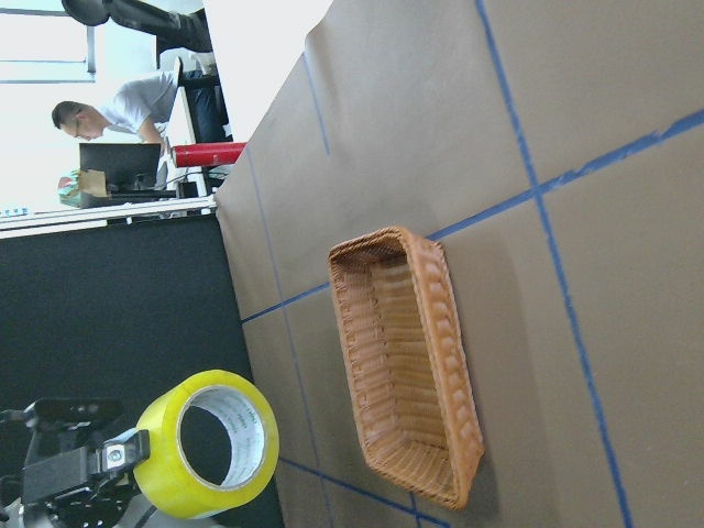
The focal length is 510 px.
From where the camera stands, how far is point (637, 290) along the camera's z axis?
434 mm

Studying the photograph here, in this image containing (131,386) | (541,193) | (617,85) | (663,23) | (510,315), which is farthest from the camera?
(131,386)

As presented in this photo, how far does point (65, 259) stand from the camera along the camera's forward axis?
1.408 meters

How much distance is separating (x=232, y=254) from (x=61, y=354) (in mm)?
527

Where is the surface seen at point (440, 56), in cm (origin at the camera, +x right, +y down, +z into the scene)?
(10.2, -24.2, 59.8)

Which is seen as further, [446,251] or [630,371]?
[446,251]

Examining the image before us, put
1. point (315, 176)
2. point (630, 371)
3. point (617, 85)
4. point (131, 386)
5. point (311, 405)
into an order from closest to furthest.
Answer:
point (617, 85) → point (630, 371) → point (315, 176) → point (311, 405) → point (131, 386)

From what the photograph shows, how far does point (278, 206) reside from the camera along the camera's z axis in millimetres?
1127

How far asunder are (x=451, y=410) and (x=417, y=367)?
0.138m

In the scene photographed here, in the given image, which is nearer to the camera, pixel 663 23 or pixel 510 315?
pixel 663 23

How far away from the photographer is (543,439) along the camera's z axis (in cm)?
55.4

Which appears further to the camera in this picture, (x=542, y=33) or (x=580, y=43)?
(x=542, y=33)

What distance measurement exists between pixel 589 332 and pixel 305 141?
25.31 inches

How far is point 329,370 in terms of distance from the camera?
103.1 cm

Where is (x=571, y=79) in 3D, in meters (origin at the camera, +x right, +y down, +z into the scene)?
(0.195, -0.163, 0.454)

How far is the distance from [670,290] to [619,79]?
0.177m

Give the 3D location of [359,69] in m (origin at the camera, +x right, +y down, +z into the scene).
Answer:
(0.009, -0.286, 0.754)

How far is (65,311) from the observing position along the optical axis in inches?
54.50

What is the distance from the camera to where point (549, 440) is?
21.52 inches

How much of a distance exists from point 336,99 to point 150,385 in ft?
3.343

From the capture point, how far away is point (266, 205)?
1.197 metres

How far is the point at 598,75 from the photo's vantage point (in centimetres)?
43.1

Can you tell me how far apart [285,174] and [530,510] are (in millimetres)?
757
